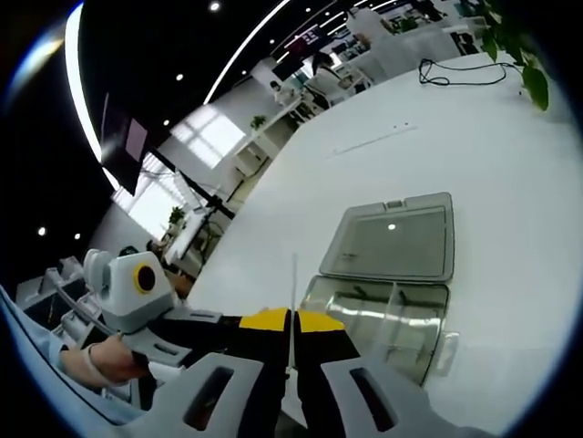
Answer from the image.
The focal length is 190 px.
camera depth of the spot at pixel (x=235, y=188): 489.8 centimeters.
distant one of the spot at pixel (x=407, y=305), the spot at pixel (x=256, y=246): The spot at pixel (x=256, y=246).
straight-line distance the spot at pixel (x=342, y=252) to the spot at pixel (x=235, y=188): 499.9 centimeters.
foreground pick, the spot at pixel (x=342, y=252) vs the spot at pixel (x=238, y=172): The spot at pixel (x=342, y=252).
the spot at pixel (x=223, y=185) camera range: 473.5 centimeters.
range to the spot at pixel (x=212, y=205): 95.7 centimeters.
